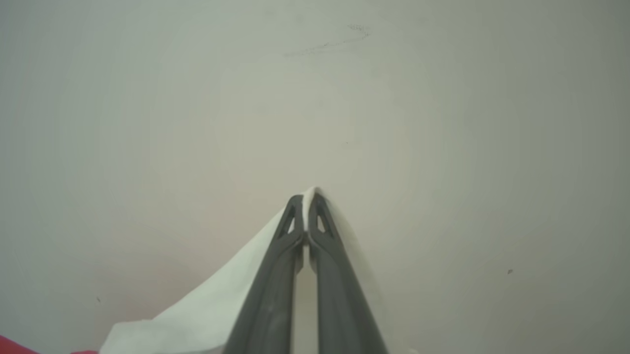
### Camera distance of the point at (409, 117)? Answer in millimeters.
315 millimetres

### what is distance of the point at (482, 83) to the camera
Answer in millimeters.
288 millimetres

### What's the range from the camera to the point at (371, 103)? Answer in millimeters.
319 millimetres

